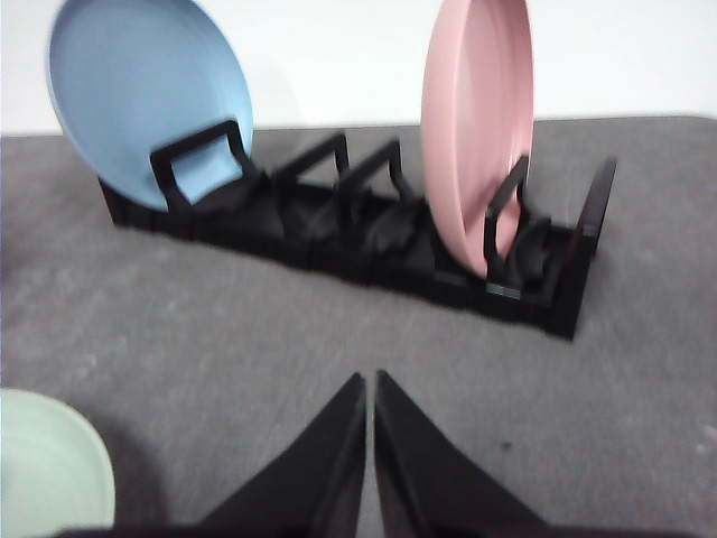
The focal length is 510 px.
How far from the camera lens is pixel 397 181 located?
1.428 feet

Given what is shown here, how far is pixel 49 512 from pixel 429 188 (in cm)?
23.8

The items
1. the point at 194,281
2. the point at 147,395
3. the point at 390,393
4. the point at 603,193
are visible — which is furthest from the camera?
the point at 194,281

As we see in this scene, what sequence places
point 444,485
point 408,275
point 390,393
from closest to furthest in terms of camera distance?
point 444,485 < point 390,393 < point 408,275

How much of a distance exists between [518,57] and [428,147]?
7.03 inches

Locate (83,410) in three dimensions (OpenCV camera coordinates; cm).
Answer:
(-15.7, 7.9, 28.1)

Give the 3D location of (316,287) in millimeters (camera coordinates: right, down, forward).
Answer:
(-38, 15, 373)

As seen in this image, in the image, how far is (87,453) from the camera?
0.761 ft

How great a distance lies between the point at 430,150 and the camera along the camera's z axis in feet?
0.867

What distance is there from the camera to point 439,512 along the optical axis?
0.226ft

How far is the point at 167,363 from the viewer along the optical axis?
0.310 metres

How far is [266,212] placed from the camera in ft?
1.533

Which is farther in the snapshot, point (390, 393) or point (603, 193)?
point (603, 193)

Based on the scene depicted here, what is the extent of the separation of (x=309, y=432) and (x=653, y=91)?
0.732 metres

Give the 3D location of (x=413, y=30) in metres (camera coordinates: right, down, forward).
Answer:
(0.057, -0.296, 0.636)

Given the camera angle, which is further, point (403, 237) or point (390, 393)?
point (403, 237)

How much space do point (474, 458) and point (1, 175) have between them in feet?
2.035

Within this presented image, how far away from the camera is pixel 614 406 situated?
270mm

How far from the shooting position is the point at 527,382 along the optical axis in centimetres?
28.6

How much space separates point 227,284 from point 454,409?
197 mm

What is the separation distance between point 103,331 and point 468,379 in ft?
0.785

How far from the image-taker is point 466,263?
30.9 centimetres

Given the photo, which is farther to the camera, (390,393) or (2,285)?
(2,285)
